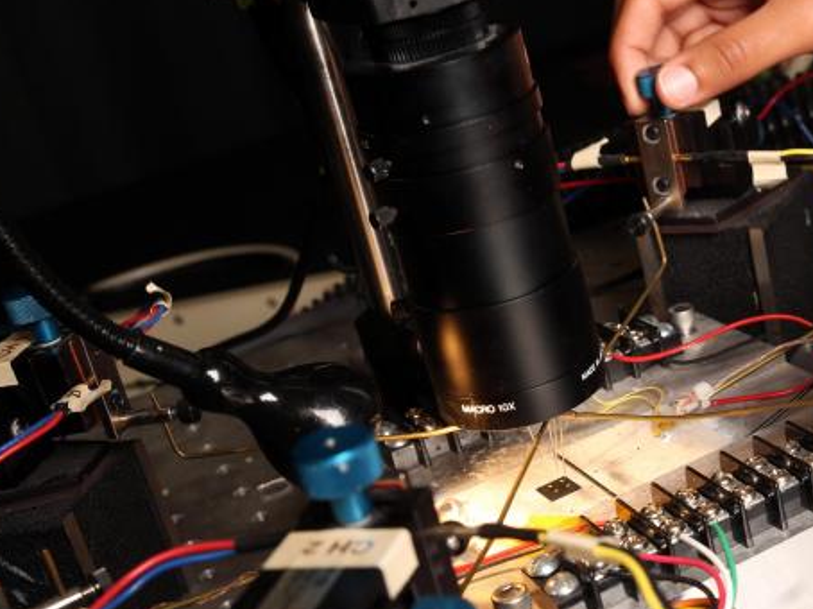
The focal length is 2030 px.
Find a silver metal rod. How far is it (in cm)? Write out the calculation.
Position in the image: (350, 162)
Opposite edges: (299, 0), (389, 312)
Size in the image = √((389 - 299)² + (312 - 0)²) = 325 px
True size ≈ 11.1 cm
Depth = focal length · true size / size in the image = 2030 · 11.1 / 325 = 69.3 cm
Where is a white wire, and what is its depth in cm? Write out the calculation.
Position in the image: (188, 262)
Opposite edges: (88, 285), (292, 248)
Size in the image = √((292 - 88)² + (285 - 248)²) = 207 px
True size ≈ 10.5 cm
Depth = focal length · true size / size in the image = 2030 · 10.5 / 207 = 103.0 cm
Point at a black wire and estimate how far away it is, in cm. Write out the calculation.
Position in the image: (290, 292)
Opposite edges: (231, 348), (316, 208)
Size in the image = √((316 - 231)² + (348 - 208)²) = 164 px
True size ≈ 6.6 cm
Depth = focal length · true size / size in the image = 2030 · 6.6 / 164 = 81.7 cm
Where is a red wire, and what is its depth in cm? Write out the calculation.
Position in the image: (711, 335)
Opposite edges: (613, 359), (803, 317)
Size in the image = √((803 - 613)² + (359 - 317)²) = 195 px
True size ≈ 7.0 cm
Depth = focal length · true size / size in the image = 2030 · 7.0 / 195 = 72.9 cm
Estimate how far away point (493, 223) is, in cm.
62.0
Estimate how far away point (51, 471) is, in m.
0.667
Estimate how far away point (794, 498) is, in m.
0.636
